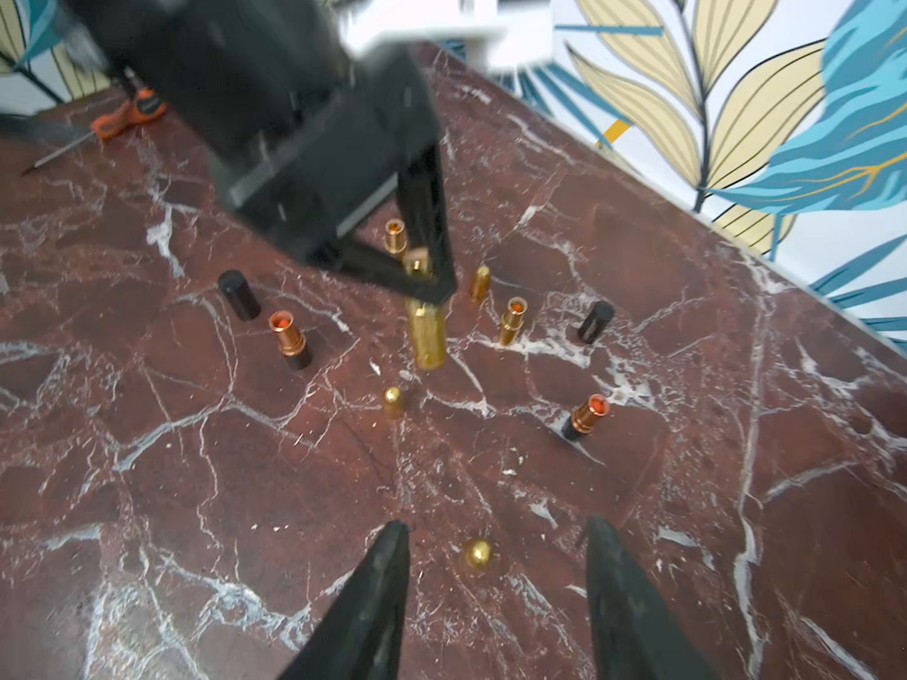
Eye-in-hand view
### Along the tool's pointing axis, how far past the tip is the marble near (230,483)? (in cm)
16.0 centimeters or so.

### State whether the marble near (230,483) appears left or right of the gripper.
Left.

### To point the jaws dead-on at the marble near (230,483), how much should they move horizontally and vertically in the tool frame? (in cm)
The gripper should go 19.9 centimeters left and 16.6 centimeters down.

